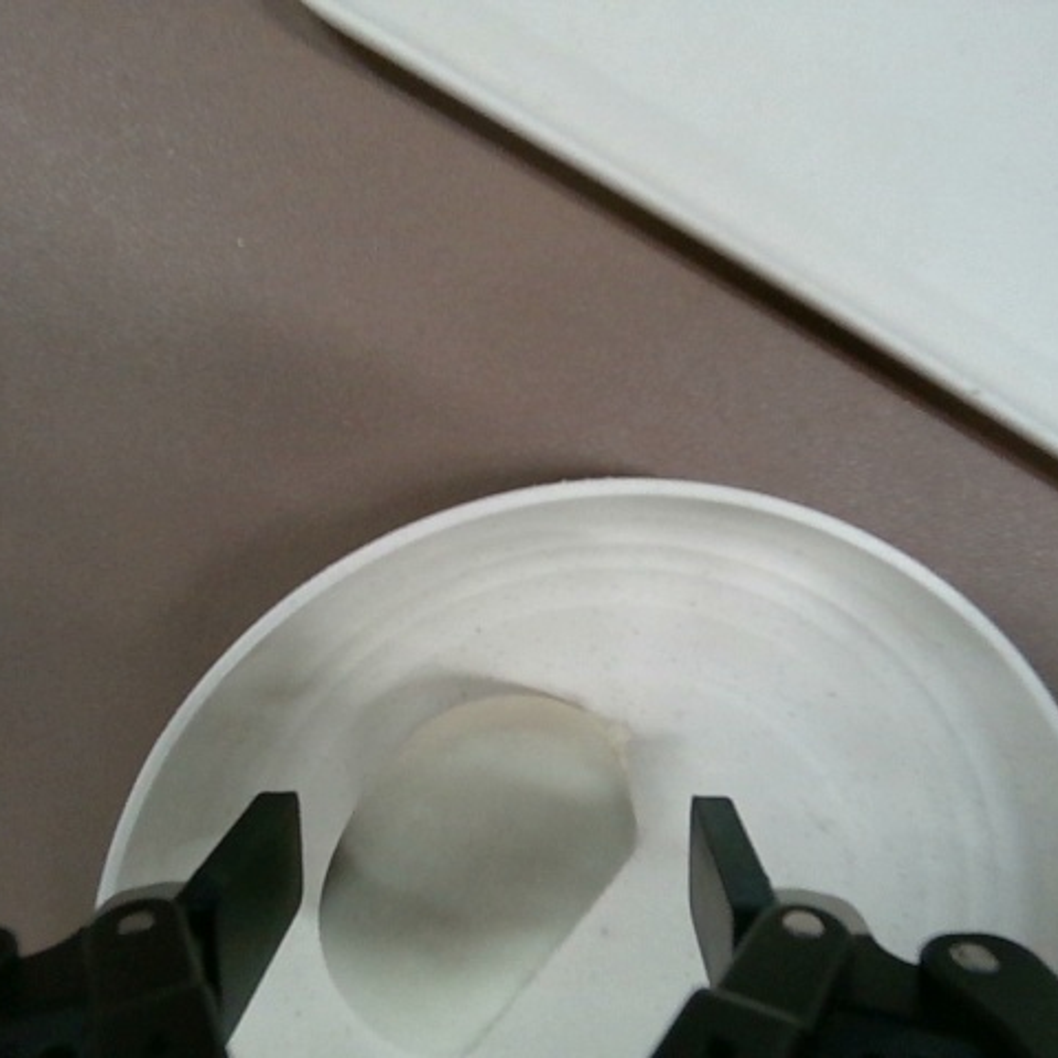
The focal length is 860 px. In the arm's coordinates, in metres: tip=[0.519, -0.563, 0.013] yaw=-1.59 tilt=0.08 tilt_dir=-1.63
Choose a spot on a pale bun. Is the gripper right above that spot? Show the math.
Pale bun: at (474, 838)
Where the gripper would land: (493, 861)
Gap right in the image ~ -0.003 m
Gap up in the image ~ 0.009 m
Image right, in the arm's axes = (cos(yaw), sin(yaw)) = (cos(-1.59), sin(-1.59)) = (-0.019, -1.000)
Image up, in the arm's axes = (-sin(yaw), cos(yaw)) = (1.000, -0.019)
Move = gap right * image right + gap up * image up = -0.003 * (-0.019, -1.000) + 0.009 * (1.000, -0.019) = (0.009, 0.003) m
Target = tip + move = (0.519, -0.563) + (0.009, 0.003) = (0.528, -0.560) m
Distance to move = sqrt(0.009**2 + 0.003**2) = 0.009 m
Lined up (within 0.02 m)? 0.009 < 0.02, so yes
